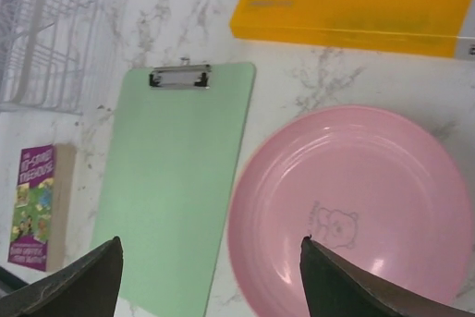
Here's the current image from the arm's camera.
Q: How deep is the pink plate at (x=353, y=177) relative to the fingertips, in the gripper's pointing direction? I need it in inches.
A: 5.3 inches more.
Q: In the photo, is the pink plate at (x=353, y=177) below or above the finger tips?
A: The pink plate at (x=353, y=177) appears above the finger tips in the photo.
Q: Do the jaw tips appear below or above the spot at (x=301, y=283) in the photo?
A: The jaw tips appear above the spot at (x=301, y=283) in the photo.
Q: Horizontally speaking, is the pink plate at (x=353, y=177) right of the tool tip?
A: Yes.
